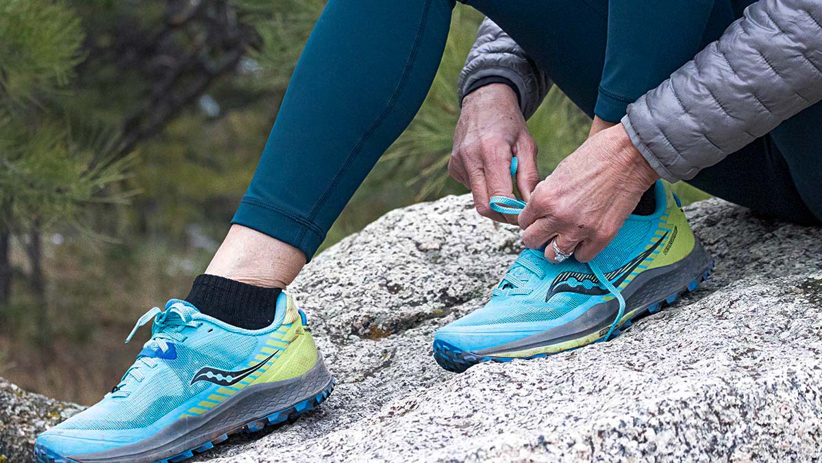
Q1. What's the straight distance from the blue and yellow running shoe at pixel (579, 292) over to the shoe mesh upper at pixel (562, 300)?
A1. 0.8 inches

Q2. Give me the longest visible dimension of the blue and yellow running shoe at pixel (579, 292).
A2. 10.2 inches

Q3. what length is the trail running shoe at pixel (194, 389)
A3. 10.1 inches

